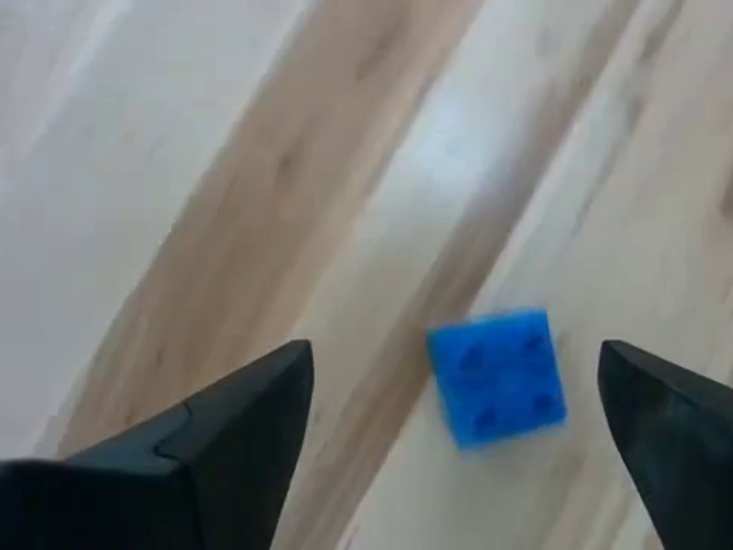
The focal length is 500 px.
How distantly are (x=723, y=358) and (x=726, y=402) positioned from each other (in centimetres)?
9.9

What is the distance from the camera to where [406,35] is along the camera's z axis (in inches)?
5.84

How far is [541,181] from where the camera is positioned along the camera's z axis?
0.148 meters

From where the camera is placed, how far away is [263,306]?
14.6 centimetres

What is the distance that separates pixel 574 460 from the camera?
0.482 ft

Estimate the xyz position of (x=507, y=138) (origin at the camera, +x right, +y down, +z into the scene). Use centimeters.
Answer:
(4.3, -4.2, 14.8)

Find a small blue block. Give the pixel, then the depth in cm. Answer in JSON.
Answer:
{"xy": [497, 375], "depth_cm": 13.1}

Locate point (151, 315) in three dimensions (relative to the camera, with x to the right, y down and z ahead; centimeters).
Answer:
(-6.0, 1.1, 14.5)

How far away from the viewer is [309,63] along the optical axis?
14.7 centimetres

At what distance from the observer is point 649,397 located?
0.082 metres

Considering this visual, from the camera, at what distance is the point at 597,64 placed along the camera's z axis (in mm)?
150

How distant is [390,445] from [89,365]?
8.7 centimetres

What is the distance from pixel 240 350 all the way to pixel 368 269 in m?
0.043

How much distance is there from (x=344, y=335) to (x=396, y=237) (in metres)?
0.032

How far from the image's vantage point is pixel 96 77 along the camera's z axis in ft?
0.478
